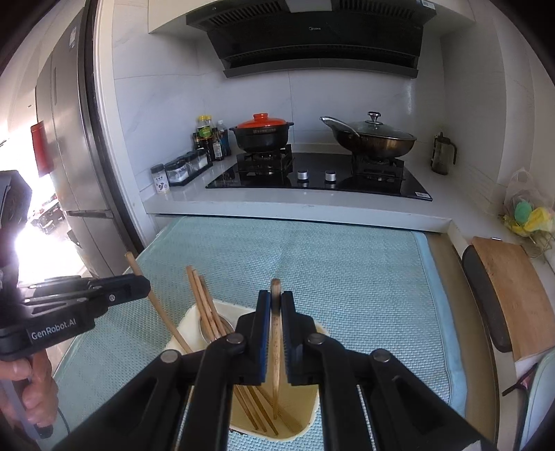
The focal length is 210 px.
Is the camera more than 1 meter away from the orange lid at column 262, row 122? True or false? Answer: False
i need the depth for the spot at column 368, row 81
A rough figure will do. Answer: 0.70 meters
Distance of the metal spoon at column 228, row 326 from the lens? A rough figure will do. Answer: 0.23 meters
Which lies at the greater depth: the hob at column 319, row 177 or the lidded wok at column 373, row 137? Answer: The hob
depth of the spot at column 395, row 276
A rough figure will do. Answer: 0.39 meters
Find the real distance, not the image one, between the orange lid at column 262, row 122 and the metal spoon at column 228, row 326. A rough figure will do. Answer: 0.69 meters
How far does the spot at column 378, row 191 lie from the point of view of this shot? A rough figure will do. Answer: 0.57 meters
Camera distance of the spot at column 393, row 183? A rough figure will do. Answer: 0.62 meters
